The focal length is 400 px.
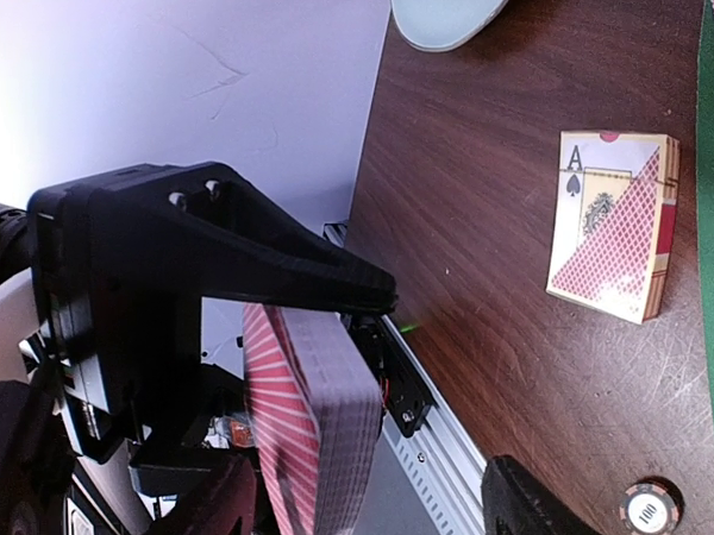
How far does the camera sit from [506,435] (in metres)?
0.274

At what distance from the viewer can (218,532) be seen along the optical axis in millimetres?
62

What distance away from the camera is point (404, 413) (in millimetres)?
393

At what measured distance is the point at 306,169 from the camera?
522mm

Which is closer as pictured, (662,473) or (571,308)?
(662,473)

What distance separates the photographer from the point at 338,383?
0.251 feet

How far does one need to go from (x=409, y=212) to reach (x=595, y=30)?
23.8 centimetres

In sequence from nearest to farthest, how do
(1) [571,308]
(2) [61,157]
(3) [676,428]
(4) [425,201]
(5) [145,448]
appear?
(5) [145,448]
(3) [676,428]
(1) [571,308]
(4) [425,201]
(2) [61,157]

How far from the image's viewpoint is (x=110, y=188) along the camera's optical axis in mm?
85

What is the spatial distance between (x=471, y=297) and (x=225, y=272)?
249 millimetres

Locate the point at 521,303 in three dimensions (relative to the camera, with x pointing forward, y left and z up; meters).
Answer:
(0.259, -0.112, -0.025)

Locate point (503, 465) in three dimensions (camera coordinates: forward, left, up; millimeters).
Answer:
(79, -33, -44)

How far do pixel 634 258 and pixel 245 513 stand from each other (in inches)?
7.40

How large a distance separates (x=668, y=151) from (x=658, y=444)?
15.1cm

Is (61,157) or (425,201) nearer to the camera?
(425,201)

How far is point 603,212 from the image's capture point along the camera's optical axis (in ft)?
0.575

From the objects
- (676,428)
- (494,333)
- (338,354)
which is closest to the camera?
(338,354)

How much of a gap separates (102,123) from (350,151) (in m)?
0.321

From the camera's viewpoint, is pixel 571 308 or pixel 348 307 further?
pixel 571 308

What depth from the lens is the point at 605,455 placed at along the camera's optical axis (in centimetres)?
19.2

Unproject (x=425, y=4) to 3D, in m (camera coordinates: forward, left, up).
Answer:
(0.299, -0.059, 0.231)

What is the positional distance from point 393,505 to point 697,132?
0.487 metres

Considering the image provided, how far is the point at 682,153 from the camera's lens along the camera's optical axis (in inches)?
5.75
